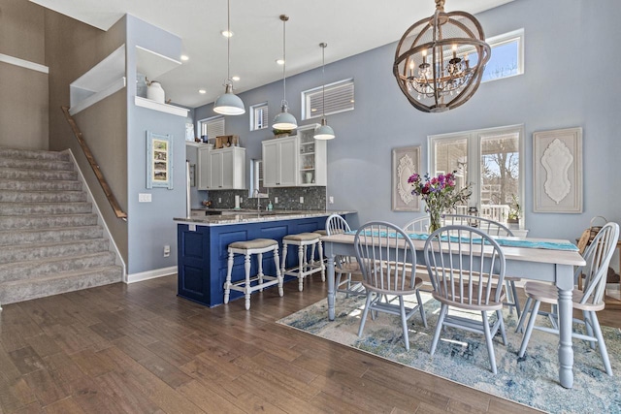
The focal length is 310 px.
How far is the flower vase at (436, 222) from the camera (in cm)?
266.8
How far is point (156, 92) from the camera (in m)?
4.574
